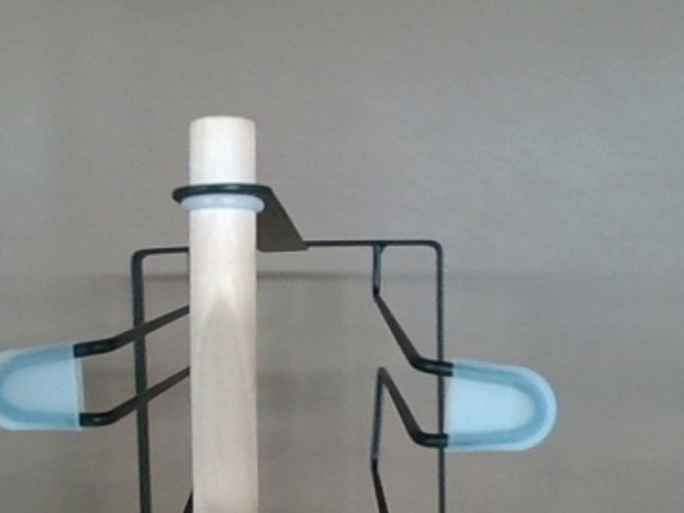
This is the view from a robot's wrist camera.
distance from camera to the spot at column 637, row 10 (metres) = 0.442
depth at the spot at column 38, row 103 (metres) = 0.402
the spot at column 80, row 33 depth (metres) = 0.405
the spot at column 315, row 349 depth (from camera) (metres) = 0.418
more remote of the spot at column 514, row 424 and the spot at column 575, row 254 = spot at column 575, row 254
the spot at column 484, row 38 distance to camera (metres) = 0.432
